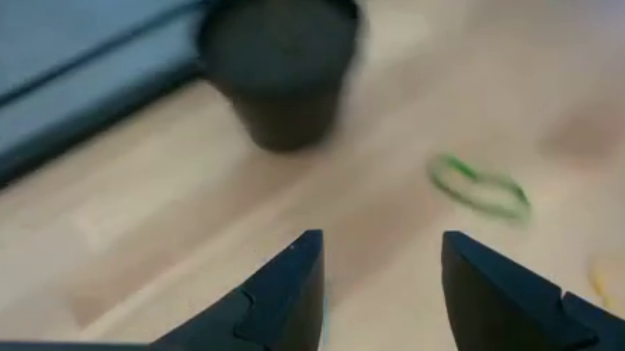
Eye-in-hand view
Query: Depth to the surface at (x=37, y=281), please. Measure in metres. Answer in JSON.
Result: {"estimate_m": 0.325}
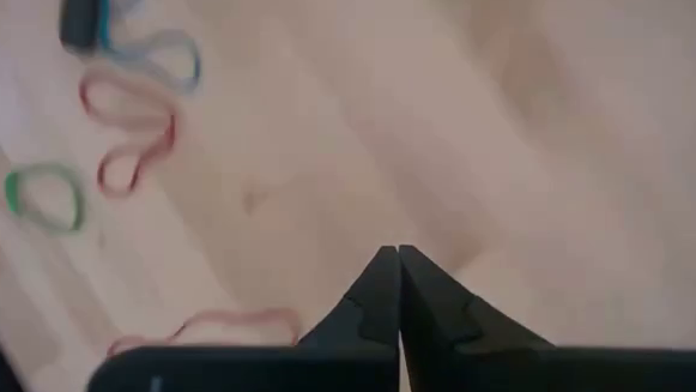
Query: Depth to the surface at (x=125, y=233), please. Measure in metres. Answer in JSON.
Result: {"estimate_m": 0.296}
